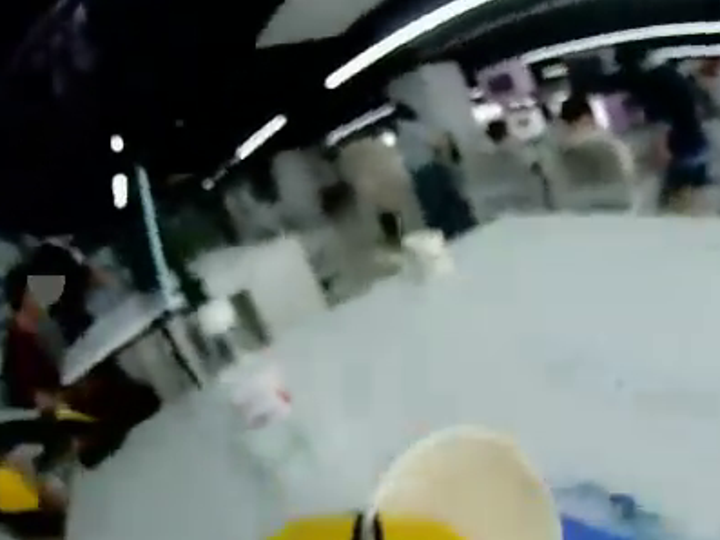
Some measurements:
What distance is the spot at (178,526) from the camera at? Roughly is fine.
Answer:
about 11 in
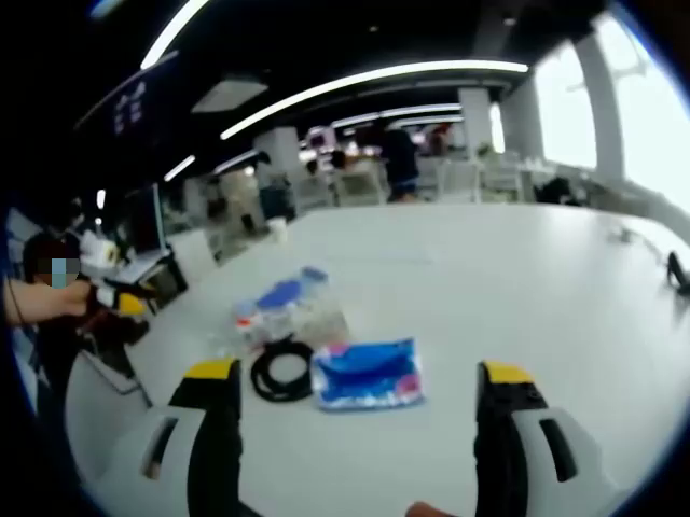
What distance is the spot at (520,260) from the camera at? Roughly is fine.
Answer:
about 18 in
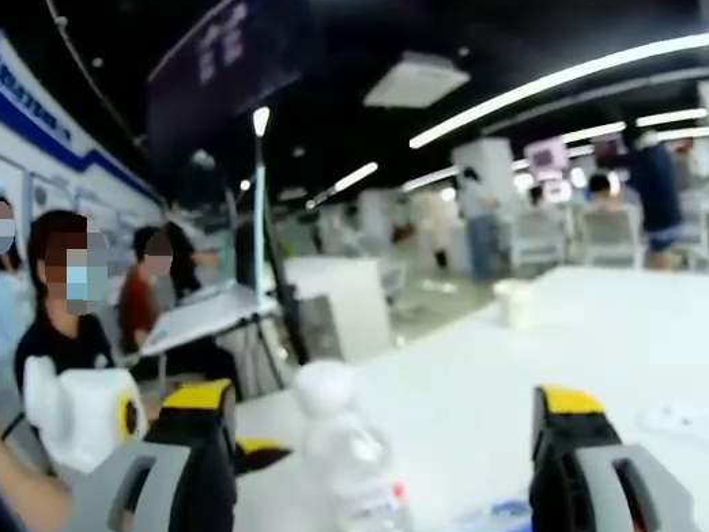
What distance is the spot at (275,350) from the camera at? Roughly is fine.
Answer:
about 64 in
